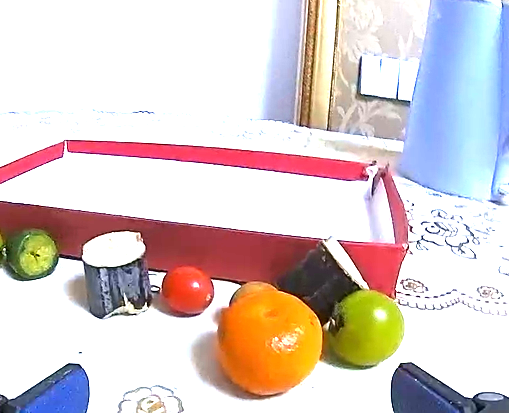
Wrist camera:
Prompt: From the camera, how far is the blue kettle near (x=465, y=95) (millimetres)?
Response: 464 mm.

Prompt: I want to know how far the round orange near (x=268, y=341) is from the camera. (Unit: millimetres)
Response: 171 mm.

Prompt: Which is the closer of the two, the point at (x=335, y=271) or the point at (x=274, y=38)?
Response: The point at (x=335, y=271).

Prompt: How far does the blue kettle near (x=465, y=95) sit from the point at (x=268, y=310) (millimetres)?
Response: 396 mm.

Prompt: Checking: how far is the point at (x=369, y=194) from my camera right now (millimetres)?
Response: 426 mm.

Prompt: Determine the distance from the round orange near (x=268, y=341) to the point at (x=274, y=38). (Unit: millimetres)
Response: 1016 mm.

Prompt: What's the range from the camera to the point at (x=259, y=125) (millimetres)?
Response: 788 mm.

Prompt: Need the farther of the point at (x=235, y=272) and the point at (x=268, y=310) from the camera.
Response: The point at (x=235, y=272).

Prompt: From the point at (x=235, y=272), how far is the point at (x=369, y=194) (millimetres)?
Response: 205 mm.

